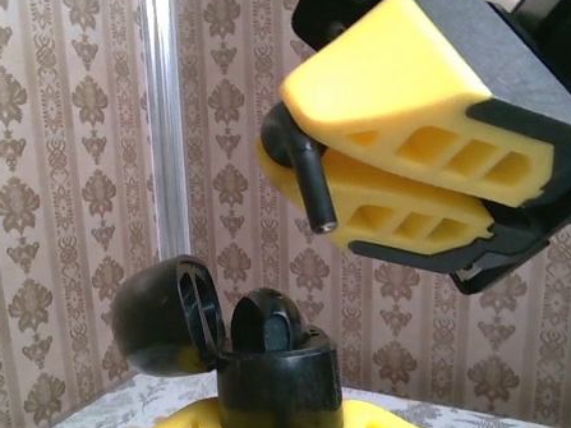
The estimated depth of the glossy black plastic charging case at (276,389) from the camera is 3 inches.
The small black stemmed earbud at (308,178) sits 4 inches from the camera.
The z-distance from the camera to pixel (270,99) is 31 inches.
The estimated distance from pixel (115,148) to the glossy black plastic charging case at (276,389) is 31 inches.
